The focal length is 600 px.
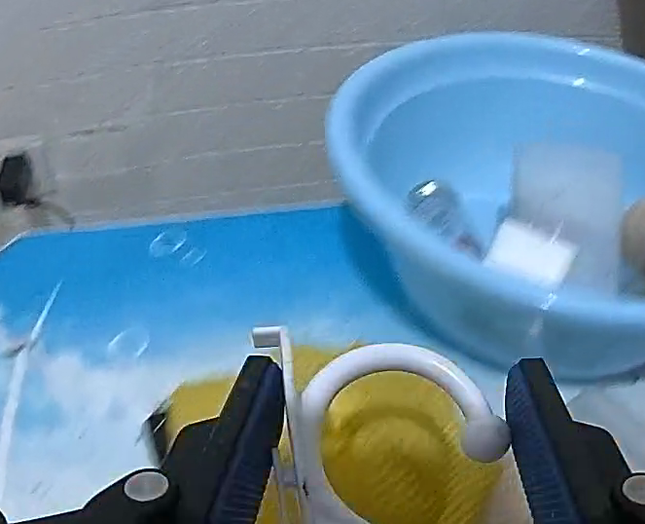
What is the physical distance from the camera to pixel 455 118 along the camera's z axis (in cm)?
36.9

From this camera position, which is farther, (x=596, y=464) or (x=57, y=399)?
(x=57, y=399)

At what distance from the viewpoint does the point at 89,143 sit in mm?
806

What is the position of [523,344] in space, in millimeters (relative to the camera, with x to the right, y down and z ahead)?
(90, 38, 257)

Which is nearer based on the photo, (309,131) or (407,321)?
(407,321)

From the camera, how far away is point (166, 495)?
0.253 feet

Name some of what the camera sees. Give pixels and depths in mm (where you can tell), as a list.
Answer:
- light blue basin [387, 190]
- small bottle [436, 209]
- clear box [557, 209]
- white plastic hanger [391, 358]
- yellow-hatted plush doll [397, 472]: 177 mm
- small picture-printed table [75, 307]: 331 mm

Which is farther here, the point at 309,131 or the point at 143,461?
the point at 309,131

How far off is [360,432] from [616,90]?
306 millimetres

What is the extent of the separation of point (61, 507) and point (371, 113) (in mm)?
259

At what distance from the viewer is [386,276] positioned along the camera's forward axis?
34.4 cm

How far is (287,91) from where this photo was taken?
0.803 m

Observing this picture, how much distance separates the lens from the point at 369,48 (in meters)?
0.772

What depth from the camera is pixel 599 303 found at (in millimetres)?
195

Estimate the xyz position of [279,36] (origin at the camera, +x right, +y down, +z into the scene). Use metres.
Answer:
(-0.060, -0.292, 0.741)

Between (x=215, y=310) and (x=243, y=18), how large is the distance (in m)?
0.514

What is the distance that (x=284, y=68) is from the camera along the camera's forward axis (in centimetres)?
77.6

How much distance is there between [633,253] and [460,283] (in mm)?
100
